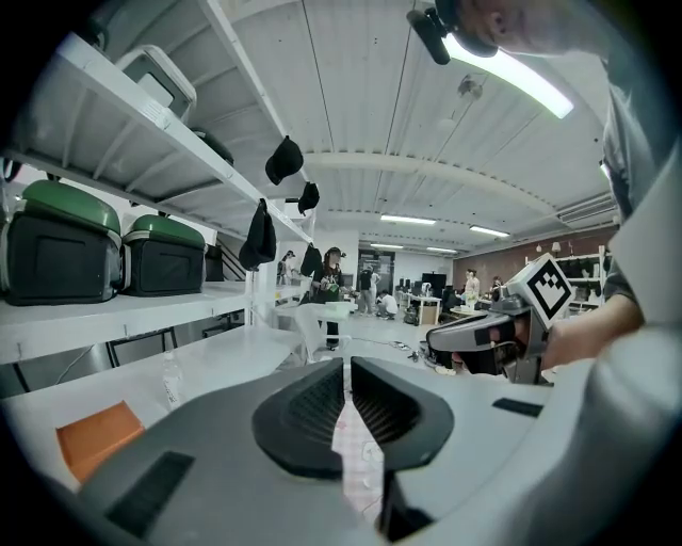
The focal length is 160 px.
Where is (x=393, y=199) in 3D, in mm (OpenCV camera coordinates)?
(1065, -1656, 3166)

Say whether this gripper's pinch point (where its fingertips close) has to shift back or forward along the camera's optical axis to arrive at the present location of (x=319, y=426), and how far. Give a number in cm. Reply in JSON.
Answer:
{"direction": "back", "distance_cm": 3.8}

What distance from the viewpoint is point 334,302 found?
6.627 ft

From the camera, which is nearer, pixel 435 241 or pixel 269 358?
pixel 269 358

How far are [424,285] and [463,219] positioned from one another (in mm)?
2150

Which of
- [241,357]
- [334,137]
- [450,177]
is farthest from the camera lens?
[450,177]

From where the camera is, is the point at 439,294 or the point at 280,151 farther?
the point at 439,294

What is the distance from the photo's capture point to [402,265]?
4.779 metres

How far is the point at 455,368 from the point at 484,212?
3.417 meters

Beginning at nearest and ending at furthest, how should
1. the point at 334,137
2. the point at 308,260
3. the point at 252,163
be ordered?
1. the point at 252,163
2. the point at 308,260
3. the point at 334,137

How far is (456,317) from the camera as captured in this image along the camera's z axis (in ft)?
7.089

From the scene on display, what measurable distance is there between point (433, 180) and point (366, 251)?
2.796 meters

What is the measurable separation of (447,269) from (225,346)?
5710mm

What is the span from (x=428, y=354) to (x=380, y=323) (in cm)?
198.2

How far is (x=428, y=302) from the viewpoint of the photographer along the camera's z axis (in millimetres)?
4105

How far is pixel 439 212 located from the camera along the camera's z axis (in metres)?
3.381

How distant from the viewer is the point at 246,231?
1.161 m

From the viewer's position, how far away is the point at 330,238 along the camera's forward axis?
467.2 centimetres

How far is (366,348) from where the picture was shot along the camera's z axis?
8.640 ft

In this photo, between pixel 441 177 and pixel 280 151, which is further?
pixel 441 177

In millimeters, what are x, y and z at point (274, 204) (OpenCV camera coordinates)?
(-715, -751, 1493)

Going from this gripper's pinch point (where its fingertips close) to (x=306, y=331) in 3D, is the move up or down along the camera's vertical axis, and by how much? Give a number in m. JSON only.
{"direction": "down", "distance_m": 0.313}

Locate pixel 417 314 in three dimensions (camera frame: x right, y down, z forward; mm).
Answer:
(1993, 1008, 4100)

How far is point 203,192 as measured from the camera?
48.5cm

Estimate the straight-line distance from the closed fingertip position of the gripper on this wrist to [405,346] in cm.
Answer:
302.3

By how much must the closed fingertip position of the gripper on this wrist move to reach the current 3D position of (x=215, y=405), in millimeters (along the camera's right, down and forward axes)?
(-61, 0, -65)

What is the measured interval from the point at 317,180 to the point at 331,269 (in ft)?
5.785
